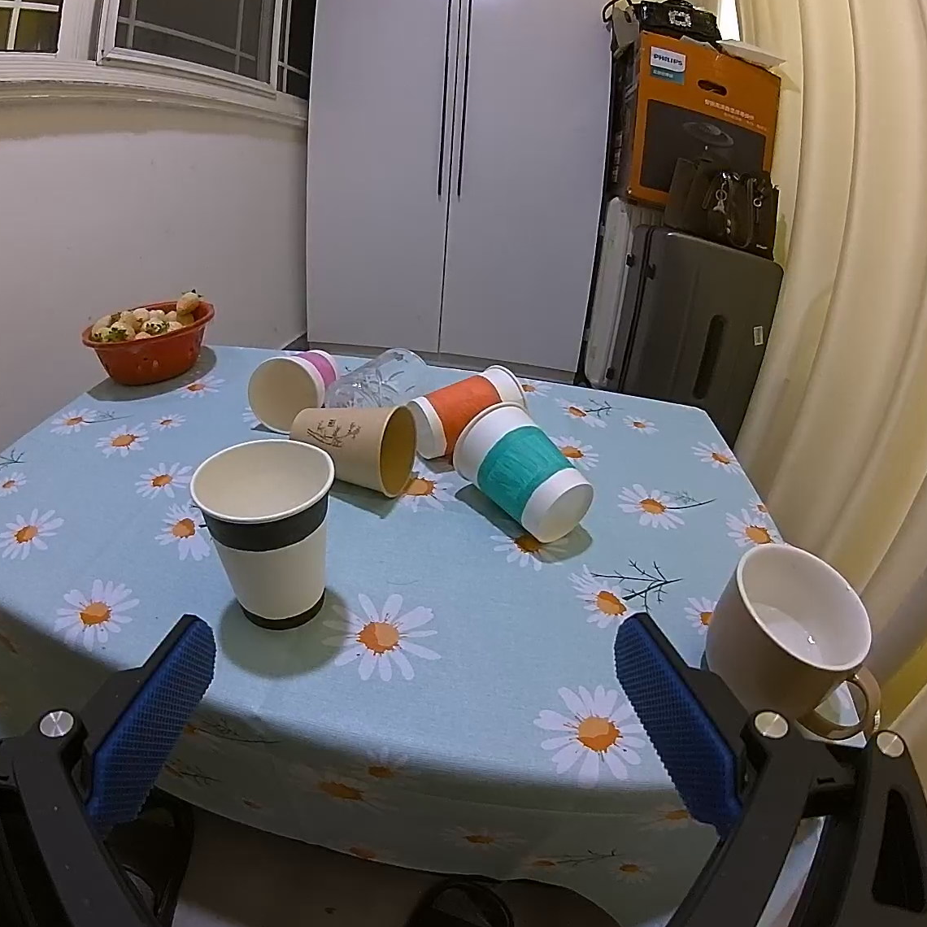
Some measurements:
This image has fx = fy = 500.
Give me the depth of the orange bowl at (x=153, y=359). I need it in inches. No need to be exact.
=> 21 in.
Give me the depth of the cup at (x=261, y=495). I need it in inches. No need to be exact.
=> 11 in.
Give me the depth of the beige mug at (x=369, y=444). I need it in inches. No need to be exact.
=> 14 in.
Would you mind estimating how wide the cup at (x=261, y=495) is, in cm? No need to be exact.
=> 6 cm.
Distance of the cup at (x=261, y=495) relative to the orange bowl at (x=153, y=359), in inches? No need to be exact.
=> 15 in.
